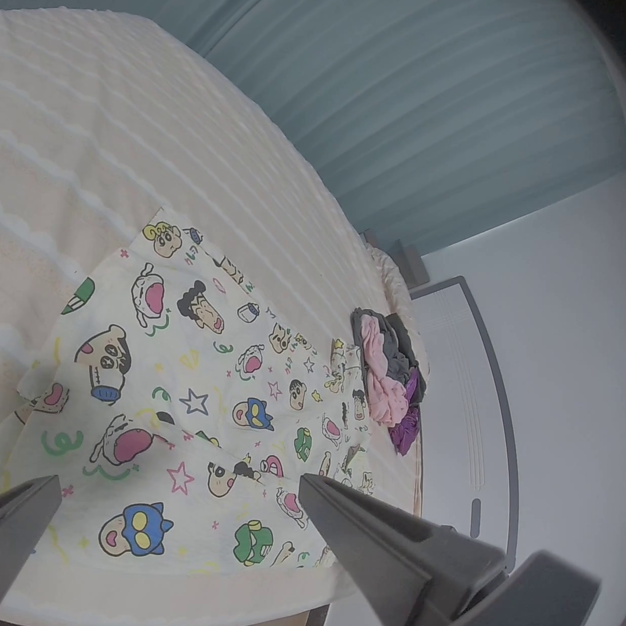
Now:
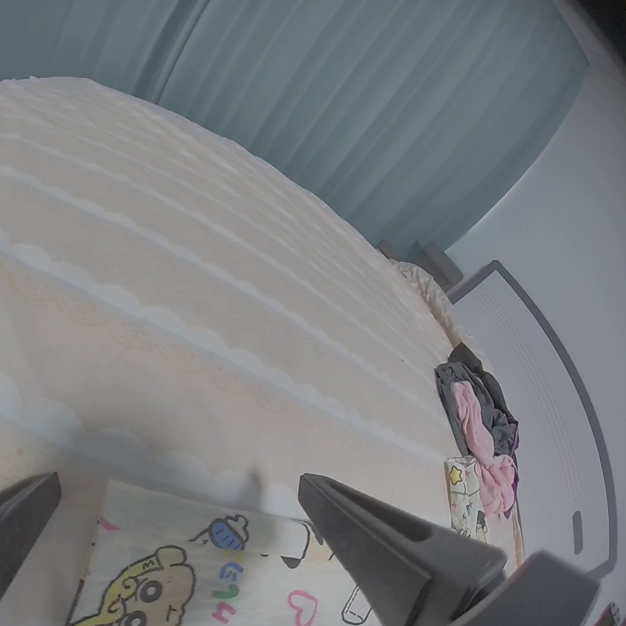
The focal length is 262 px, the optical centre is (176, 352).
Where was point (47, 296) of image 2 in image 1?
[145, 154]
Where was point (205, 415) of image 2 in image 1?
[194, 210]
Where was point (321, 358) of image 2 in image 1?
[254, 229]
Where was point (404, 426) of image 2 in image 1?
[303, 292]
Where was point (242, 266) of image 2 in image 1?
[226, 178]
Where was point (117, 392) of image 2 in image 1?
[167, 189]
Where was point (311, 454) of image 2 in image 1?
[235, 248]
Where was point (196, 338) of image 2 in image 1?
[196, 190]
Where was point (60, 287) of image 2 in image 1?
[150, 153]
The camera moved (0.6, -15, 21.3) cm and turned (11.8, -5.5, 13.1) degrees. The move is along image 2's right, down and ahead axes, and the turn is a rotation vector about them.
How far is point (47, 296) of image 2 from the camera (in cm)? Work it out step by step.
Same point in image 1: (145, 154)
Lens distortion: too large to triangulate
Depth by eye ≈ 12.2 cm
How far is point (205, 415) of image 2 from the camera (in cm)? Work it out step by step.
Same point in image 1: (194, 210)
Lens distortion: too large to triangulate
Depth by eye ≈ 12.5 cm
